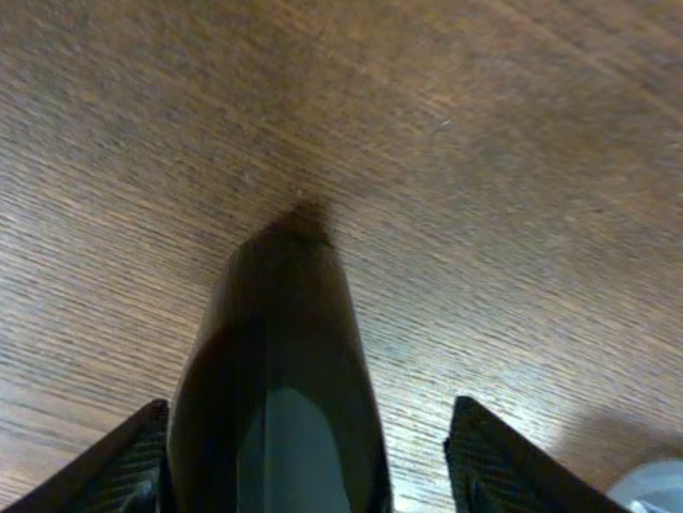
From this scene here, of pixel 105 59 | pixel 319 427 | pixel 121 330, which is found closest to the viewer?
pixel 319 427

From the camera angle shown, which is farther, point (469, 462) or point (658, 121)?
point (658, 121)

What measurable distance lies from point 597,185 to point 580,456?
91 mm

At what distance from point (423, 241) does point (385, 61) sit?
0.150ft

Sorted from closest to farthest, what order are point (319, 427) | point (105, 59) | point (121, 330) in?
point (319, 427) < point (105, 59) < point (121, 330)

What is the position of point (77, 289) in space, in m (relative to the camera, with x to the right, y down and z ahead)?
(-0.071, 0.009, 0.124)

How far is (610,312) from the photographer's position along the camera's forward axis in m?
0.14

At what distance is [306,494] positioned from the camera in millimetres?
64

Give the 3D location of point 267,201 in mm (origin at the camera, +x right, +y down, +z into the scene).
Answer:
(-19, -14, 119)

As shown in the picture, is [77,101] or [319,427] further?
[77,101]

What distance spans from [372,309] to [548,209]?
0.05 meters

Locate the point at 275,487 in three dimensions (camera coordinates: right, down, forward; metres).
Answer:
(-0.009, 0.031, 0.064)

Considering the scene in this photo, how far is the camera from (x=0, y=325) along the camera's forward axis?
0.412 ft

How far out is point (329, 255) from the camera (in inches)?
4.80

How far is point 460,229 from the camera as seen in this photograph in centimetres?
12.7

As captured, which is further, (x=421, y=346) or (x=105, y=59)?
(x=421, y=346)

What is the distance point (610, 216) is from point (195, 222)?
109 millimetres

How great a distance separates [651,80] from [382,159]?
0.221 ft

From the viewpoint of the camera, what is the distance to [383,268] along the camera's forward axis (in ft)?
0.42

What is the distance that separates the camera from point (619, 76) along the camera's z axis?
11.6 cm

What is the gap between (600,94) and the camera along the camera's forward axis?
11.7cm

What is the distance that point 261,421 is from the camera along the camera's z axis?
0.07 metres

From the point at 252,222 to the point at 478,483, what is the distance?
7.7cm
